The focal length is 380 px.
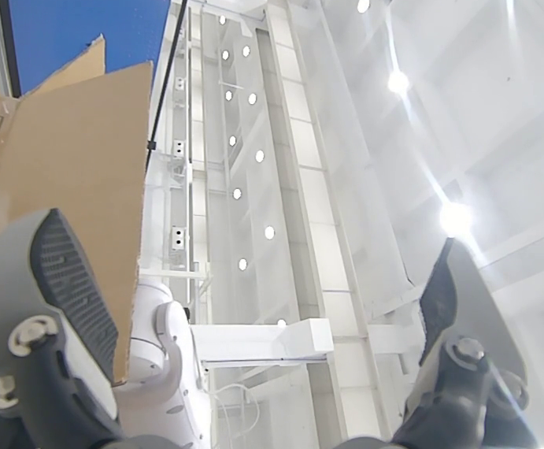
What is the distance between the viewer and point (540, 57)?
3.63m

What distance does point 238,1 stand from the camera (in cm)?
712.2

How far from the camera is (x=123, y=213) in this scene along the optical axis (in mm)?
204

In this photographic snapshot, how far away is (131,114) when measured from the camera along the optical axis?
0.814ft

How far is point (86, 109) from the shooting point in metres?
0.26

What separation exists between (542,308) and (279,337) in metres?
3.15

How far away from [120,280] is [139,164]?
75mm

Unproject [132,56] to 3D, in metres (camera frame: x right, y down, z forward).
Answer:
(-0.956, -1.160, 2.511)

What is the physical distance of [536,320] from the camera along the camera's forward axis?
12.070ft

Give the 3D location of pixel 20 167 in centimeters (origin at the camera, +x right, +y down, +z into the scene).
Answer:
(-16.9, -3.9, 24.1)

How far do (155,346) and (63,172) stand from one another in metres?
0.23

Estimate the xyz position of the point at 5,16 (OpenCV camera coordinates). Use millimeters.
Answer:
(-1657, -1290, 2173)

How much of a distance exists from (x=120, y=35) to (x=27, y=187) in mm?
2597

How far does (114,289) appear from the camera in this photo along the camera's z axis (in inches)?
7.15

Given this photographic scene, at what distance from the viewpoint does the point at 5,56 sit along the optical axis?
2391mm

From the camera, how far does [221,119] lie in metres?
8.10
